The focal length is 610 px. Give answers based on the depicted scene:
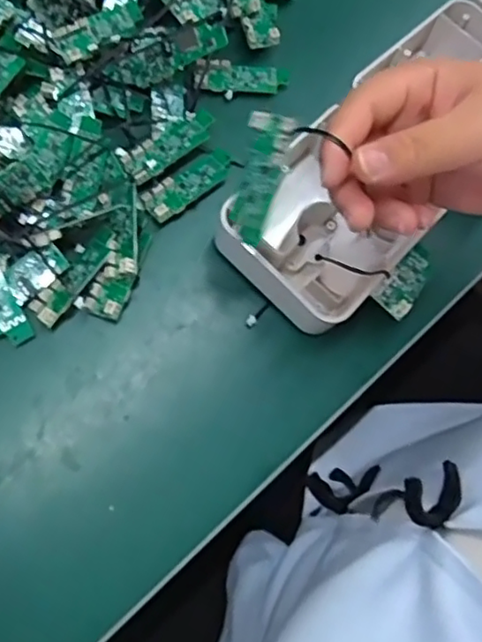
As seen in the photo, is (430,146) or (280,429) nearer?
(430,146)

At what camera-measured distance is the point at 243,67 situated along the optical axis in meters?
0.431

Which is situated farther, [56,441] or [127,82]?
[127,82]

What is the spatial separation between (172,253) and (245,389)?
9.9 cm

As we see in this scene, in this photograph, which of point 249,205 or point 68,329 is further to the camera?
point 68,329

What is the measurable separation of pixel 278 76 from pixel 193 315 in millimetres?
189

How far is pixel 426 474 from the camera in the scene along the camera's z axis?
13.20 inches

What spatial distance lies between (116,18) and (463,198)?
0.254 m

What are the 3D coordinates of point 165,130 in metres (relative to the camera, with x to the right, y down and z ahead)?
(-0.052, -0.131, 0.406)

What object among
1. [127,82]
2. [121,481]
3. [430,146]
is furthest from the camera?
[127,82]

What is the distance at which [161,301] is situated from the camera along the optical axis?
0.393 m

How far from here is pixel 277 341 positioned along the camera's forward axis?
0.395 meters

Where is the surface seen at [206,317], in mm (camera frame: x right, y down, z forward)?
(-23, -3, 395)

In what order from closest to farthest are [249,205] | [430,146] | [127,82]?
[430,146]
[249,205]
[127,82]

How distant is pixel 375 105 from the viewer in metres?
0.272

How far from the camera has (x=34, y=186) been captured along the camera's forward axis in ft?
1.186

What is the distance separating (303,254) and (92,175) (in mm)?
150

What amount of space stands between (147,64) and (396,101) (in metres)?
0.201

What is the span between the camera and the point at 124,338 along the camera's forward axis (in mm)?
384

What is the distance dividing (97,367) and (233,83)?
0.732ft

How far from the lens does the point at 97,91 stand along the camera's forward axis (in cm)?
40.1

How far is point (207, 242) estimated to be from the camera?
408 millimetres

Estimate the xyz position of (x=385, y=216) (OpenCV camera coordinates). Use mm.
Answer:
(67, -49, 289)
